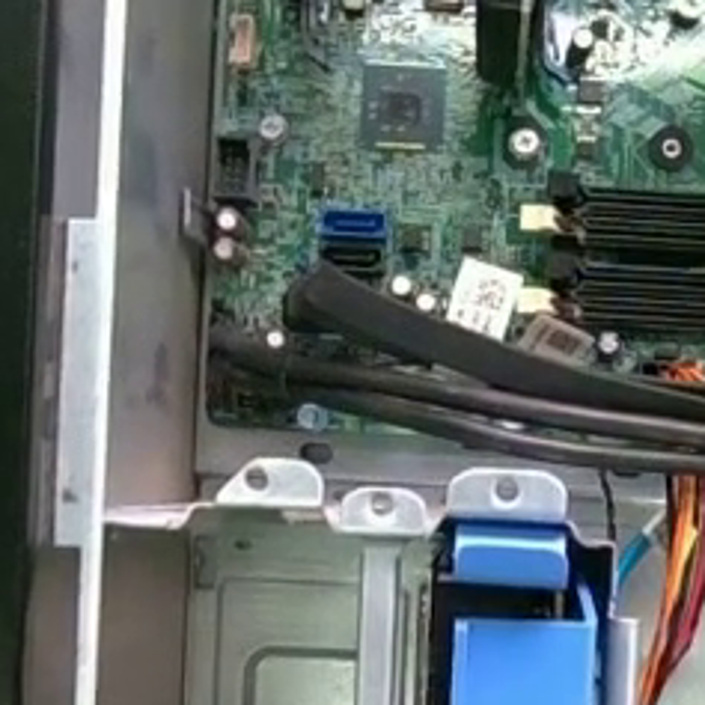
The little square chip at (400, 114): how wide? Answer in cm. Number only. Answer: 2.1
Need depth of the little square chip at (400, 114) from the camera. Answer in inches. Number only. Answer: 12.1
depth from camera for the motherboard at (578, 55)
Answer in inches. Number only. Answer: 12.0
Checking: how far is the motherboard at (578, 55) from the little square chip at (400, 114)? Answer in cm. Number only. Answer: 4.9
